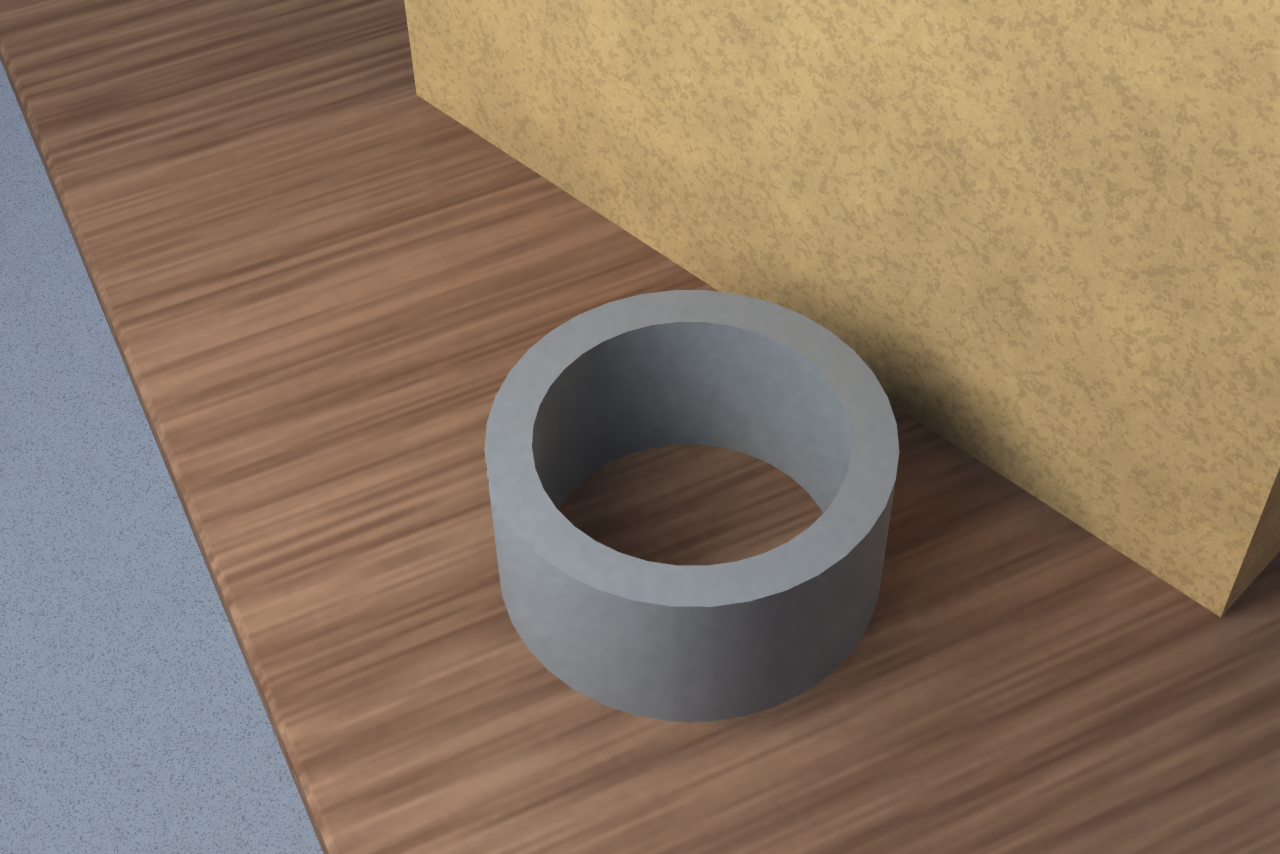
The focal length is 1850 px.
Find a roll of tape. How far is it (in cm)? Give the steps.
Position in the image: (691, 397)
Opposite edges: (655, 718), (712, 291)
Size in the image = √((712 − 655)² + (718 − 291)²) = 431 px
True size ≈ 10.9 cm
Distance = focal length × true size ÷ size in the image = 1850 × 10.9 ÷ 431 = 46.8 cm
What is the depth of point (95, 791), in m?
1.12
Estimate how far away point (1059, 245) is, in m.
0.43
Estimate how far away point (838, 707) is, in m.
0.45
